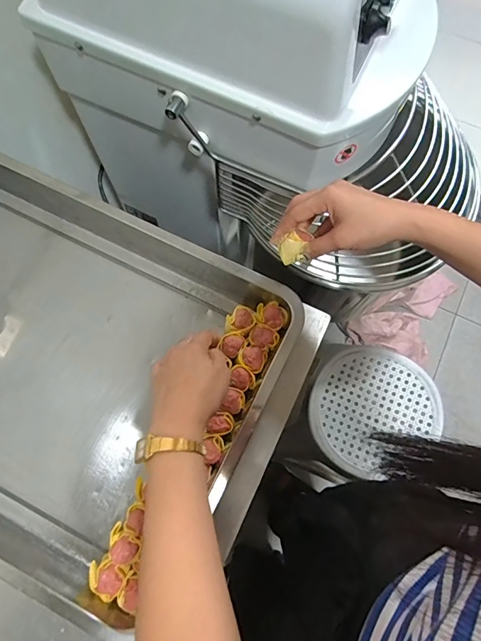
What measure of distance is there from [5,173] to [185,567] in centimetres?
51.2

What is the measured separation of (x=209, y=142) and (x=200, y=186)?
15.6cm

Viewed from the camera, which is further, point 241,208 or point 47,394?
point 241,208

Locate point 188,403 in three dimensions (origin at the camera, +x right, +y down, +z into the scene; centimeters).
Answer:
(-4.6, 7.4, 35.5)

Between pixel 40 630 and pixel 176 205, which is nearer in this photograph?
pixel 40 630

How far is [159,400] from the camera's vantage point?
0.366m

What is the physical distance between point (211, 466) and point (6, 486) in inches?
9.14

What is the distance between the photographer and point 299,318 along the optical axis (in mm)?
454

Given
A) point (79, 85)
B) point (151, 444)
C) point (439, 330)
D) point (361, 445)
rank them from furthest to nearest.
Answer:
point (439, 330) > point (361, 445) > point (79, 85) > point (151, 444)

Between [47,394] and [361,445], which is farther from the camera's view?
[361,445]

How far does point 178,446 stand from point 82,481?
0.679 ft

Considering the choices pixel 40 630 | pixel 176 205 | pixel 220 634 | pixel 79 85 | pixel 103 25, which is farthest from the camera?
pixel 176 205

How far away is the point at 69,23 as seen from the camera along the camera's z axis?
0.515m

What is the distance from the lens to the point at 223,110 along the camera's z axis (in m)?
0.532

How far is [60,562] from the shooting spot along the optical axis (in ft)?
1.363

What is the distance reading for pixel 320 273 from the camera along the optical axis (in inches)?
27.80

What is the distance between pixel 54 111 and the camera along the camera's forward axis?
80.1 centimetres

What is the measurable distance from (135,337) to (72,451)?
0.151 m

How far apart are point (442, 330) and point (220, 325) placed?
1.023 metres

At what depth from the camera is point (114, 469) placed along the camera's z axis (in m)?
0.456

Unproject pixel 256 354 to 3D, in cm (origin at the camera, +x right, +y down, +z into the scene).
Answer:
(1.8, 3.9, 45.7)

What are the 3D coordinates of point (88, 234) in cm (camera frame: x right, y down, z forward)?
(-20.1, -11.4, 52.9)

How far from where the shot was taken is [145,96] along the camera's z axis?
57.0 centimetres
